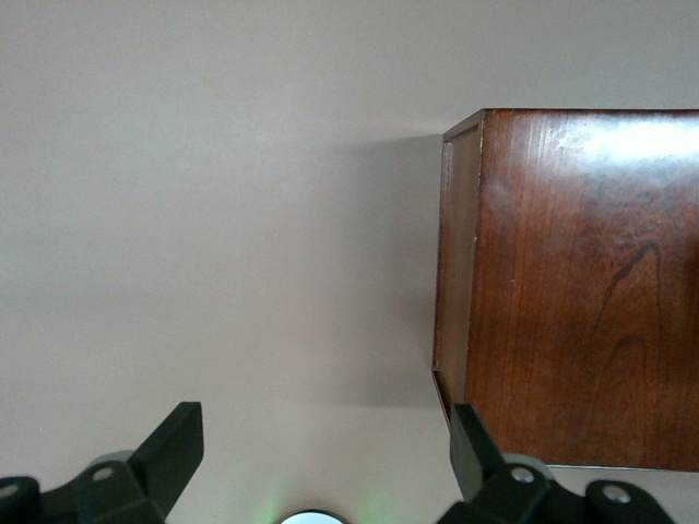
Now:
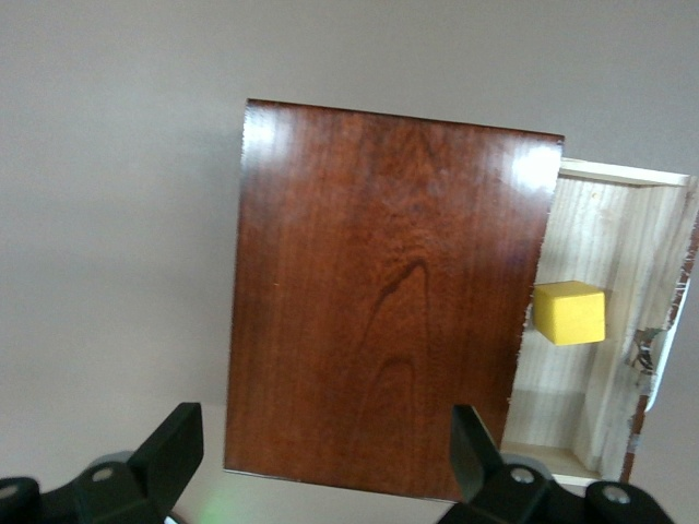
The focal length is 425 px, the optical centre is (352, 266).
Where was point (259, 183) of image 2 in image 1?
[496, 187]
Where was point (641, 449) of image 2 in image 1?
out of view
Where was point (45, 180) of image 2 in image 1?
[200, 208]
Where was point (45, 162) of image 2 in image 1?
[199, 190]
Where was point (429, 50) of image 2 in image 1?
[572, 44]
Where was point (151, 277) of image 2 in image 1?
[307, 291]
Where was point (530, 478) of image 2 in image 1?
on the gripper
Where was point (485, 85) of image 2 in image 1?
[628, 71]
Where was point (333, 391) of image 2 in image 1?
[568, 376]
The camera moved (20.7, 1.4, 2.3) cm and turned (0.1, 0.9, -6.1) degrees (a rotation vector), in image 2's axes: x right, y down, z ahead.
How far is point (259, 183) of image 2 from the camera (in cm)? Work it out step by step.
Match in image 1: (496, 187)
Lens distortion: small
Corrected for the turn = (496, 187) rotated by (-0.1, -0.9, 6.1) degrees = (496, 203)
Disparity in x = 496 − 259 = 237 px
Pixels from centre = 496 − 352 = 144 px
Depth = (focal length × move right − pixels from centre × move ahead) / disparity = (425 × 20.7 − 144 × 2.3) / 237 = (8797.5 − 331.2) / 237 = 8466.3 / 237 = 35.7 cm
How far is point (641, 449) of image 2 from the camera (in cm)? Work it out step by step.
Match in image 1: out of view, so can't triangulate
Depth by eye ≈ 61.0 cm
